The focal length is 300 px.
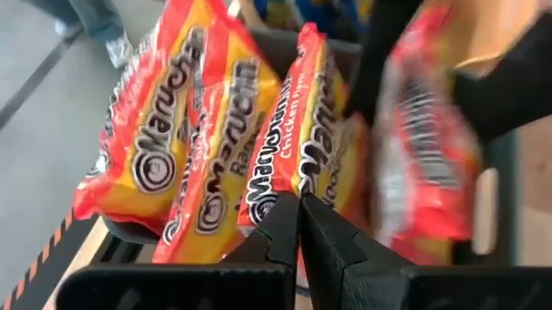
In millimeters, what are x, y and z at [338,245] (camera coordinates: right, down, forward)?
(14, 20, 67)

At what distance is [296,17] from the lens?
21.1cm

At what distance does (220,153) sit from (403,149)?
7.6cm

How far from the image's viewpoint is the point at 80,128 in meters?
1.258

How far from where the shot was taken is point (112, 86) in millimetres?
1339

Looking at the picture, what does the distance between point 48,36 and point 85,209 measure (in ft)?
6.092

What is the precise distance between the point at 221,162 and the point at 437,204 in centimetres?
8.7

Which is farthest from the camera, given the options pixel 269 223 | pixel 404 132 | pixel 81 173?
pixel 81 173

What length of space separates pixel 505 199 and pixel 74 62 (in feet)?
5.708

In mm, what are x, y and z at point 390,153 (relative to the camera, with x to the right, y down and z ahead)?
(46, -1, 117)

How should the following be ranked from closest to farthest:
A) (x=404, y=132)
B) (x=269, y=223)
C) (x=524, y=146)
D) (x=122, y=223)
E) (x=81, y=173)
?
(x=269, y=223) → (x=404, y=132) → (x=122, y=223) → (x=524, y=146) → (x=81, y=173)

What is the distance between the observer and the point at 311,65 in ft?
0.436

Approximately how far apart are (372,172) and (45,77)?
1.742 meters

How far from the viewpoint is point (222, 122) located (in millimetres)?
137

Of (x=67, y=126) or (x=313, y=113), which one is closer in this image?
(x=313, y=113)

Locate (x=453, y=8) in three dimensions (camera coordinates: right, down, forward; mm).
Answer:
(164, -135, 269)

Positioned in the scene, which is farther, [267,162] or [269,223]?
[267,162]

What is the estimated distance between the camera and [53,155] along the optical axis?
1.214 metres

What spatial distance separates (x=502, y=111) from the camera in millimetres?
115

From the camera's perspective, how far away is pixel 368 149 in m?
0.140

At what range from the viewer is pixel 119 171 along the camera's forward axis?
131 mm

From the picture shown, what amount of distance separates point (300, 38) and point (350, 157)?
0.208ft

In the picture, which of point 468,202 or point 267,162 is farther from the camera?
point 267,162
